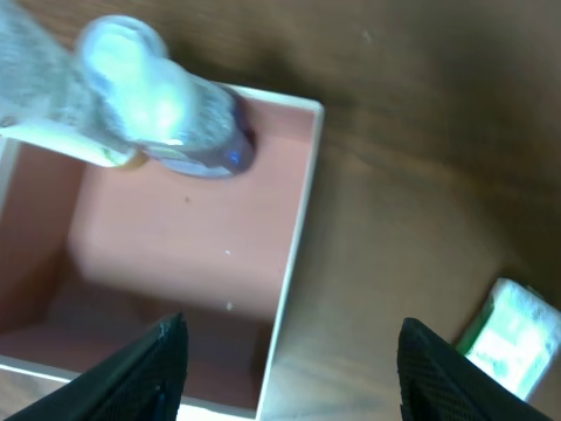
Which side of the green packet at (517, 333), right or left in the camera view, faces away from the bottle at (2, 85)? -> right
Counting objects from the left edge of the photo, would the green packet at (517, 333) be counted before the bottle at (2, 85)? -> no
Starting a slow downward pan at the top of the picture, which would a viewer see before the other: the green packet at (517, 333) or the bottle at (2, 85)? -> the bottle
